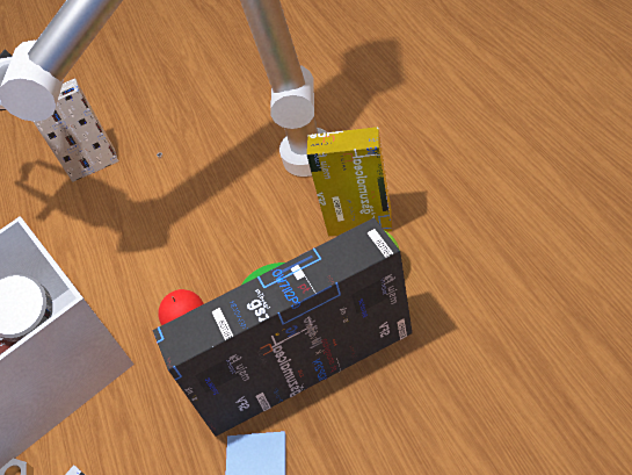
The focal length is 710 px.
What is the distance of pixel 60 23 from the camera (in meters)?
0.790

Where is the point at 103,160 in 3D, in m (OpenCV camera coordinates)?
(-0.378, -0.137, 1.238)

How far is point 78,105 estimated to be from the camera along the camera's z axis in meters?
1.141

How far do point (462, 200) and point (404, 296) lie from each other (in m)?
0.254

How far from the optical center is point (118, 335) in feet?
3.331

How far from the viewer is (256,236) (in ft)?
3.559

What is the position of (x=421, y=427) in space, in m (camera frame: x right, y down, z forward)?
(0.125, 0.226, 0.854)

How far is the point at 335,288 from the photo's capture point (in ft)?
2.589

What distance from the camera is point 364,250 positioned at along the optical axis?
80.4 centimetres

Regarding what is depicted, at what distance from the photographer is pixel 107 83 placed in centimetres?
141.0

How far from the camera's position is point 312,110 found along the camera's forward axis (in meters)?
1.042

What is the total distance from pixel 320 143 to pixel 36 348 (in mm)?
444

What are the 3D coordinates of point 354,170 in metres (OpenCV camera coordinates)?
(0.050, -0.089, 0.945)

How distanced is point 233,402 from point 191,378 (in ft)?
0.305

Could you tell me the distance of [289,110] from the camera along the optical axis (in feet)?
3.413
